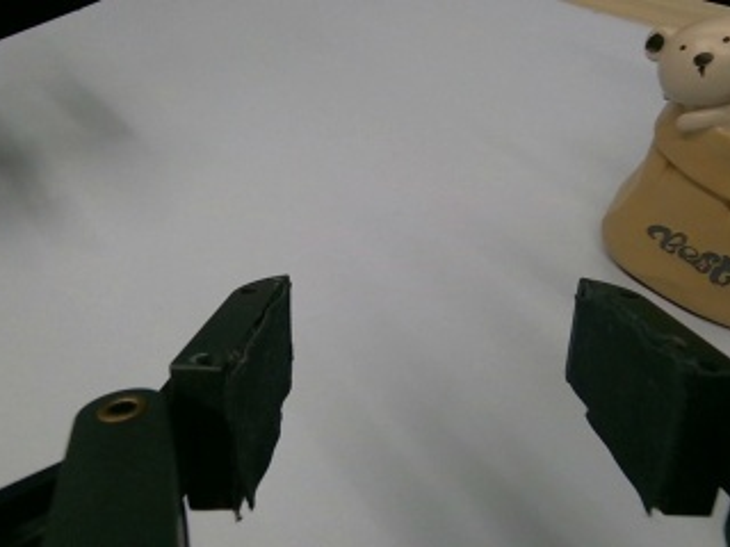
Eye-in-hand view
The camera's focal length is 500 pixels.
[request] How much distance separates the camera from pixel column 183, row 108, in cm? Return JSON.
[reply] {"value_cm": 34.3}
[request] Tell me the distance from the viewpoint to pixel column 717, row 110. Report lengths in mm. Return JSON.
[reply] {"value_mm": 140}
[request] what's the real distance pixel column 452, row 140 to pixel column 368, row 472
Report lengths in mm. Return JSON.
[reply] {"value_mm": 185}
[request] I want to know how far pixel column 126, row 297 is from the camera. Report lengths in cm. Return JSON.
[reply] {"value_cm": 24.1}
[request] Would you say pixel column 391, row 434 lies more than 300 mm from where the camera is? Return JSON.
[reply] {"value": false}
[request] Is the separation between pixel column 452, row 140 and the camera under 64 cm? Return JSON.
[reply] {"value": true}
